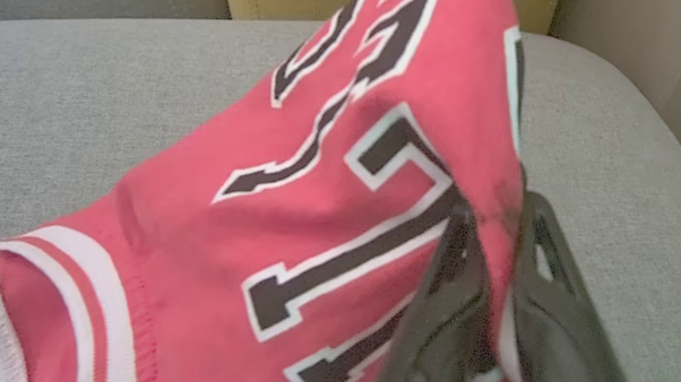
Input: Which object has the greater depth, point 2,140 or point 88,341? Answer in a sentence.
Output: Of point 2,140 and point 88,341, the one farther from the camera is point 2,140.
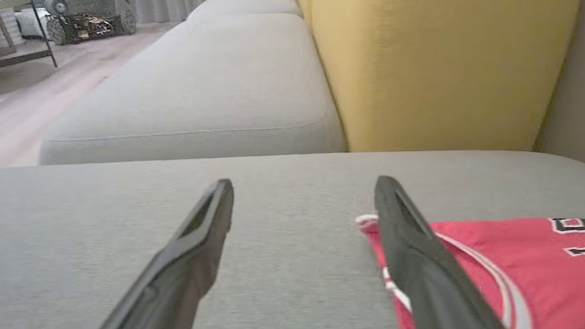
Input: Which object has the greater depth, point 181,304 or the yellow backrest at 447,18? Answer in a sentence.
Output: Of point 181,304 and the yellow backrest at 447,18, the one farther from the camera is the yellow backrest at 447,18.
